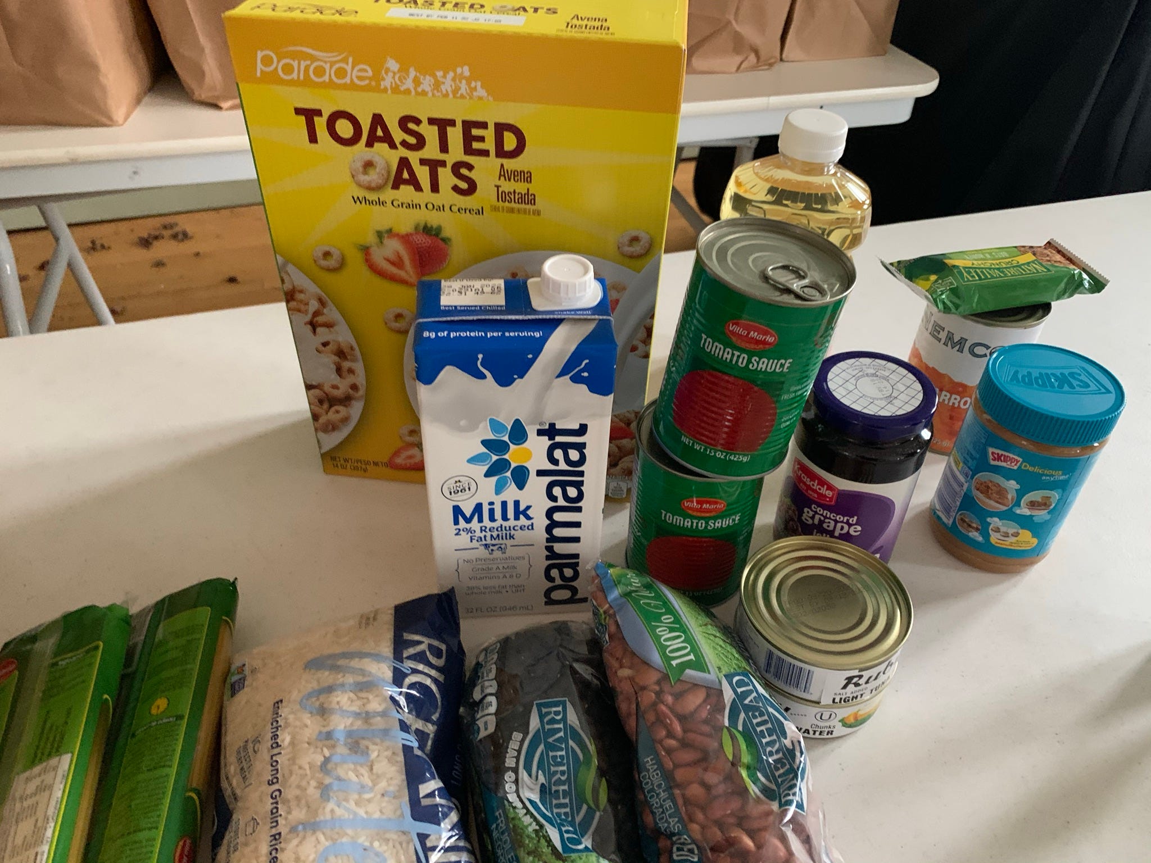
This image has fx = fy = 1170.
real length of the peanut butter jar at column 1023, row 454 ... 13 centimetres.
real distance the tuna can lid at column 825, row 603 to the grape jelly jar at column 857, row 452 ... 8 centimetres.
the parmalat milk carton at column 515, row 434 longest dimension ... 17 centimetres.
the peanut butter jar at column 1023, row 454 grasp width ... 7 centimetres.
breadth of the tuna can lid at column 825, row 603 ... 9 centimetres.
